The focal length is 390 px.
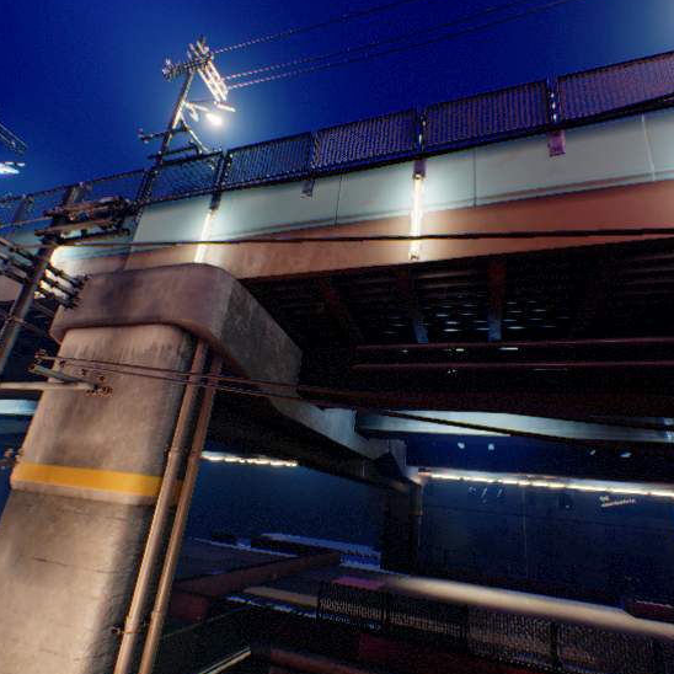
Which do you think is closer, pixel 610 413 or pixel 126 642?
pixel 126 642

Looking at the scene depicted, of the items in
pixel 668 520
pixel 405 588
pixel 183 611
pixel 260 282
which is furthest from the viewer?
pixel 668 520

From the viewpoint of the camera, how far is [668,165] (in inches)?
254

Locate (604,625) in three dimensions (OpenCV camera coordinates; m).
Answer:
(14.71, 15.86, 20.37)

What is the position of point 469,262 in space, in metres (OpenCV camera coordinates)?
(2.42, -1.35, 7.19)

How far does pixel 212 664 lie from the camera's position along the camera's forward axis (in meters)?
11.3

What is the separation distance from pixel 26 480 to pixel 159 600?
3417 mm

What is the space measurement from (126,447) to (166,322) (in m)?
2.41

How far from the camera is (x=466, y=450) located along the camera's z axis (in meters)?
24.2

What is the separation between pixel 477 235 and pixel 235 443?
10.9 meters

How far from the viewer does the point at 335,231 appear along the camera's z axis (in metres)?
8.36

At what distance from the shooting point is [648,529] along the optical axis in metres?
35.4

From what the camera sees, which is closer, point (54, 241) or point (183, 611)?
point (54, 241)

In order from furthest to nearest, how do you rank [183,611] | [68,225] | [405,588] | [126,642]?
[405,588] > [183,611] > [68,225] > [126,642]

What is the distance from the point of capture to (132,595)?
21.3 feet

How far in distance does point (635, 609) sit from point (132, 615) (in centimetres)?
3081

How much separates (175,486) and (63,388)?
9.32 ft

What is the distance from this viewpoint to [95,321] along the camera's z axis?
334 inches

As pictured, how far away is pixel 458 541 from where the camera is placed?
4024 centimetres

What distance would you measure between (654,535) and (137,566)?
46.7m

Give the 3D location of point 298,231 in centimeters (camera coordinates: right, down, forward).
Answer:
(-83, -227, 872)

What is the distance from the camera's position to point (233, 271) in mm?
8912

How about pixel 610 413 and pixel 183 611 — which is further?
pixel 183 611
